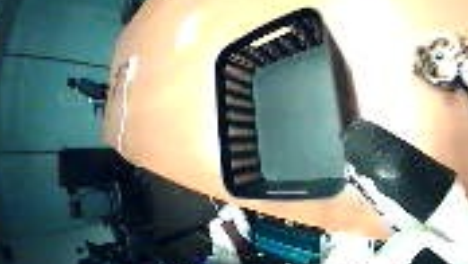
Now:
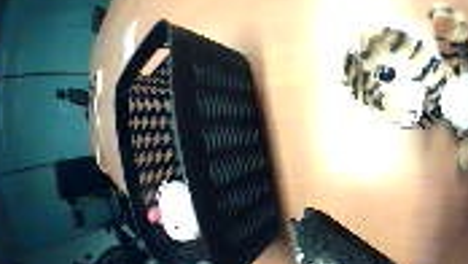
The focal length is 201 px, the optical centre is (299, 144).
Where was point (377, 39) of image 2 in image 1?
[436, 41]
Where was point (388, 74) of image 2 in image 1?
[440, 56]
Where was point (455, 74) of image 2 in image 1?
[467, 59]
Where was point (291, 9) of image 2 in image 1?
[372, 23]
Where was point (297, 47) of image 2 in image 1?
[376, 45]
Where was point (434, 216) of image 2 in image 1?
[461, 142]
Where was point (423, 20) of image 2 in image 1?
[449, 37]
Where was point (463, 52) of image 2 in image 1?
out of view
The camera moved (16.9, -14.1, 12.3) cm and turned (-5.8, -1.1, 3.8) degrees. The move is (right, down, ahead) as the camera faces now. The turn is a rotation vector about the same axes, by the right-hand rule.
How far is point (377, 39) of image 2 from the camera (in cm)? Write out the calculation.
Match in image 1: (436, 41)
Lens distortion: too large to triangulate
Depth ≈ 13.3 cm
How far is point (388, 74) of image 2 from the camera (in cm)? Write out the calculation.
Match in image 1: (440, 56)
Lens distortion: too large to triangulate
Depth ≈ 14.5 cm
